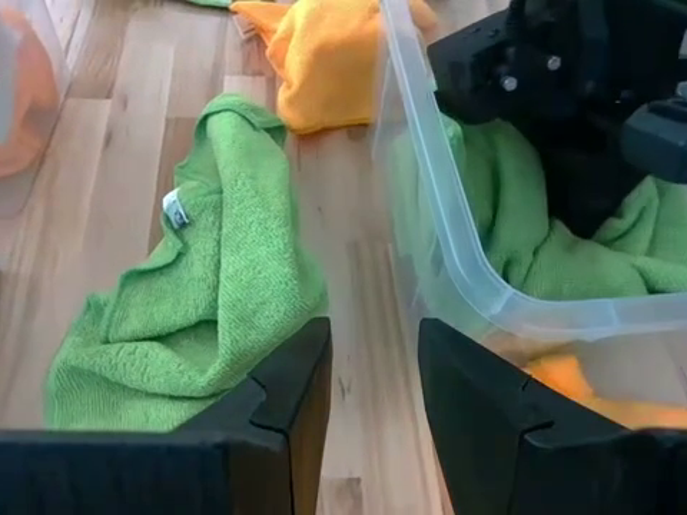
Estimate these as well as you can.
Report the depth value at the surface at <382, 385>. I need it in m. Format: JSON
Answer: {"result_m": 0.290}
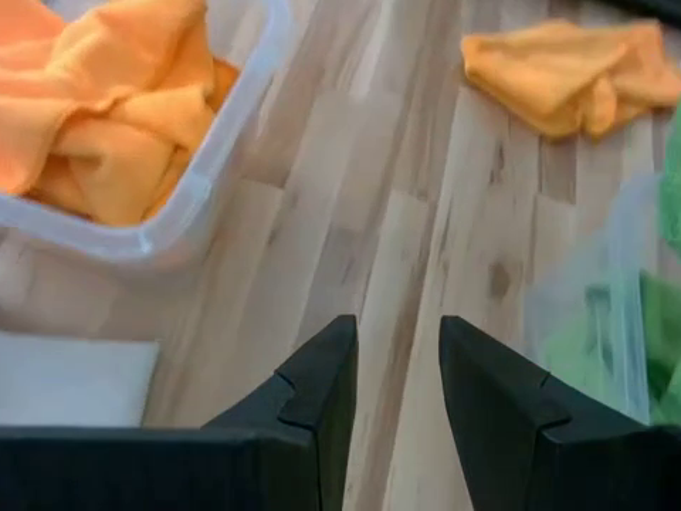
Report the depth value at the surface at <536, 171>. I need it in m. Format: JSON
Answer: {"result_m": 0.442}
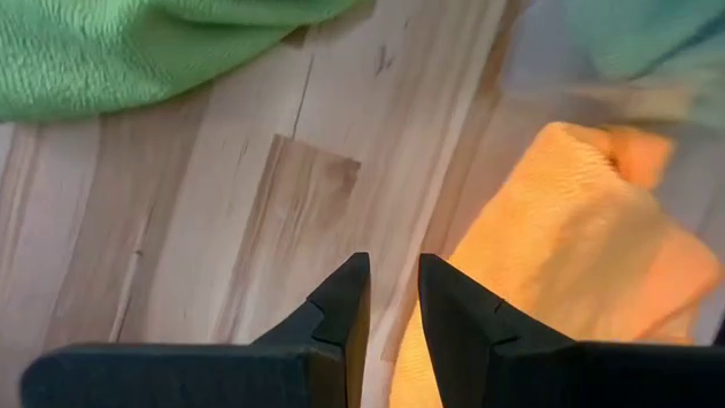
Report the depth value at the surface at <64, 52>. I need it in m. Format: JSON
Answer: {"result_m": 0.134}
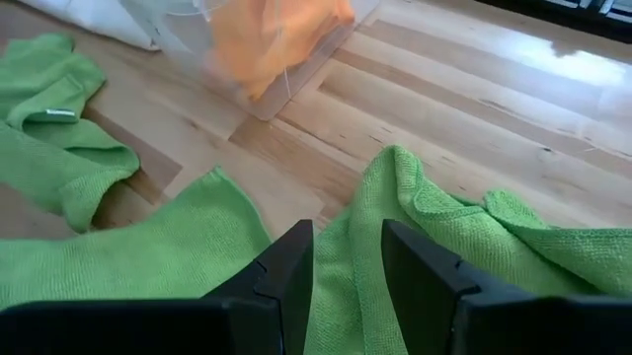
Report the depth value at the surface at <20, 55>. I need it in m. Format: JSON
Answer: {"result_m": 0.364}
